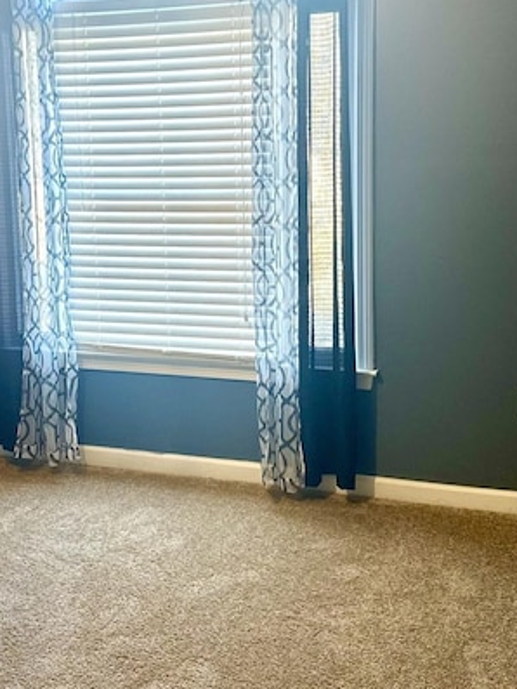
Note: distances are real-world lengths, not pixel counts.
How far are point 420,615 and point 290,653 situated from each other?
41 cm

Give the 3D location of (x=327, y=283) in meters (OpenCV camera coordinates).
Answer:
(0.23, -0.21, 3.52)

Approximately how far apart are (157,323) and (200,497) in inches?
25.7

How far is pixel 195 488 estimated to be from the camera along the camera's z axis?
3.80m

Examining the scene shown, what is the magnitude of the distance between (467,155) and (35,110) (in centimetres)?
157

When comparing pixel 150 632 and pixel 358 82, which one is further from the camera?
pixel 358 82

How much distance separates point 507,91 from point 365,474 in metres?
1.39

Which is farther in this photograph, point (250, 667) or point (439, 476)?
point (439, 476)

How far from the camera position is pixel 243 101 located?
3.56 meters

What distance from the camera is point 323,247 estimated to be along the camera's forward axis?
3.50m

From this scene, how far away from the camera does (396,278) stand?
3557 millimetres

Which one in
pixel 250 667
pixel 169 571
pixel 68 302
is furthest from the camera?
pixel 68 302

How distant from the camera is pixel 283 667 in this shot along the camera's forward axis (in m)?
2.65

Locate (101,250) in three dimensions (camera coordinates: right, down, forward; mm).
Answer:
(-593, -355, 3870)

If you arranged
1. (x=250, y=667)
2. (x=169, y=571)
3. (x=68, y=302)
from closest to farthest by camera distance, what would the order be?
(x=250, y=667), (x=169, y=571), (x=68, y=302)

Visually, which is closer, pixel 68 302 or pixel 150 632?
pixel 150 632

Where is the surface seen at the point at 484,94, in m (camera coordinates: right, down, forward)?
(0.73, -0.81, 3.34)

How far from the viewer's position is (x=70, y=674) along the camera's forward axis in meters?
2.61

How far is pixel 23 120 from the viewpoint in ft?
12.3

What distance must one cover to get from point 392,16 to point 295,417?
4.59 ft

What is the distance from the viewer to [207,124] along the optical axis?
3616mm

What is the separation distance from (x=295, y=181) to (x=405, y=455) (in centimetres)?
102

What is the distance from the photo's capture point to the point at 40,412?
394cm
